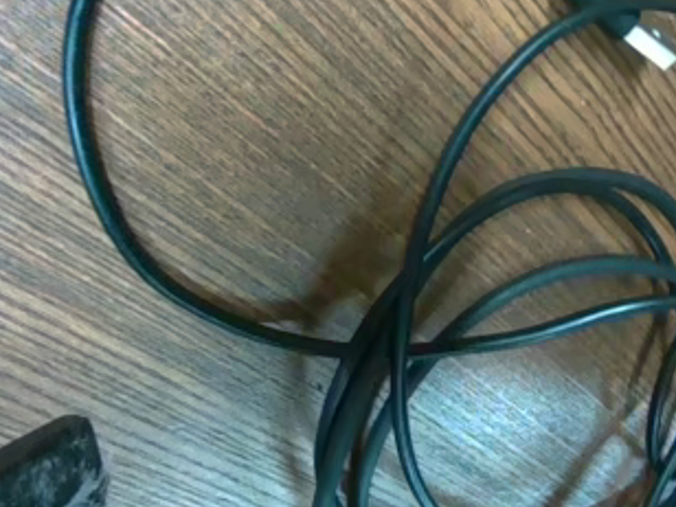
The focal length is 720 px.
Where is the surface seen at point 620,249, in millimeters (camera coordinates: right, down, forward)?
(72, -1, 174)

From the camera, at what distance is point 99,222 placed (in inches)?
5.26

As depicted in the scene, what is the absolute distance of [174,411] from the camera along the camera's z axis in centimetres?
15.3

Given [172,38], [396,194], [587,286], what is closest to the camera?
[172,38]

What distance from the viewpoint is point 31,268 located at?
133mm

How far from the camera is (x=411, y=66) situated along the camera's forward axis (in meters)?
0.139

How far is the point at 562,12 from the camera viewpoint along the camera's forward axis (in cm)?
14.4

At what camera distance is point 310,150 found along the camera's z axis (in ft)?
0.459

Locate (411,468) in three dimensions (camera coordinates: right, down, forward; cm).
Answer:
(1.7, 4.8, 16.0)

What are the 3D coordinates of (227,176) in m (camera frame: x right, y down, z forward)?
(-0.020, -0.015, 0.137)

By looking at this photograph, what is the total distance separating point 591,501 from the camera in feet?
0.672

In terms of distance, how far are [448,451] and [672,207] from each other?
8.3cm

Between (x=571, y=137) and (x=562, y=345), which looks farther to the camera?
(x=562, y=345)

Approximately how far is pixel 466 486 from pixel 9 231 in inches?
4.86

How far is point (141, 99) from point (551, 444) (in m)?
0.137

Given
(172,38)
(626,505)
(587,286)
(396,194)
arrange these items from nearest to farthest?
(172,38), (396,194), (587,286), (626,505)

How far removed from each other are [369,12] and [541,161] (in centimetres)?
5.3

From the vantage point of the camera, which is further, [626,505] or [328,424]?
[626,505]

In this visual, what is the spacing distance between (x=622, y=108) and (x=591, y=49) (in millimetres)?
17

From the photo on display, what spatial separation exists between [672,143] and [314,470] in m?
0.116

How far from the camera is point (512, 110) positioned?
150 millimetres

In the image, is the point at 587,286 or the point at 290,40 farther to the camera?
the point at 587,286

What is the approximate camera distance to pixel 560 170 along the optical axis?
0.157 meters
